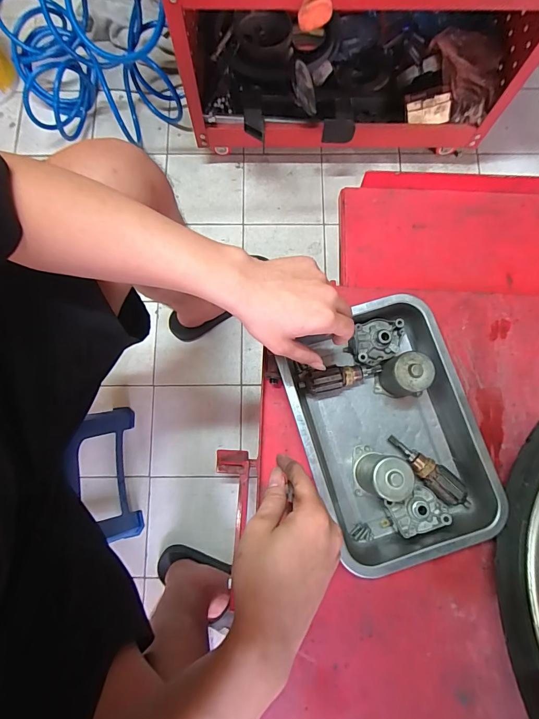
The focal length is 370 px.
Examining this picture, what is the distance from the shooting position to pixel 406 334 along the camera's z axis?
1.636ft

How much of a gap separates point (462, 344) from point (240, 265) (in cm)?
35.2

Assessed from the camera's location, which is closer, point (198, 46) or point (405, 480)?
point (405, 480)

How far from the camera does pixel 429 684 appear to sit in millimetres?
430

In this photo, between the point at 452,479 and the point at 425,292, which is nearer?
the point at 452,479

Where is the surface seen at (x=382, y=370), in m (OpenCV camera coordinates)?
(0.150, 0.015, 0.484)

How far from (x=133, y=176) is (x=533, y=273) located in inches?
22.21

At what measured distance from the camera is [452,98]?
80.2 cm

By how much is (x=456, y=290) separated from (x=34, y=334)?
53.5 cm

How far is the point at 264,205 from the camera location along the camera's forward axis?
0.908 m

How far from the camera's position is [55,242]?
0.300m

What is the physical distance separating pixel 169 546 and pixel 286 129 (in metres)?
0.934

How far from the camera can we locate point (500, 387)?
1.645 ft

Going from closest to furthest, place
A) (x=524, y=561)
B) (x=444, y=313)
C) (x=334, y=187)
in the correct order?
(x=524, y=561), (x=444, y=313), (x=334, y=187)

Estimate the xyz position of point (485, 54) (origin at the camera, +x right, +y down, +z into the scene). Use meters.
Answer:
(0.443, -0.625, 0.751)

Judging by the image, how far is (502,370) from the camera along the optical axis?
0.505 metres

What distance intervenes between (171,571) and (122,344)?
496 mm

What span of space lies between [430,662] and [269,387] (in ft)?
1.243

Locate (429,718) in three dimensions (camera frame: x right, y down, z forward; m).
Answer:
(0.186, 0.417, 0.425)

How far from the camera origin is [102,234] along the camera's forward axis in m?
0.302

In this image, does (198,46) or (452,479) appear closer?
(452,479)

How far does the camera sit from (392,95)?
823 millimetres

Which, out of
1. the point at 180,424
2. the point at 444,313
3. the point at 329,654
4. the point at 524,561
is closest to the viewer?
the point at 524,561
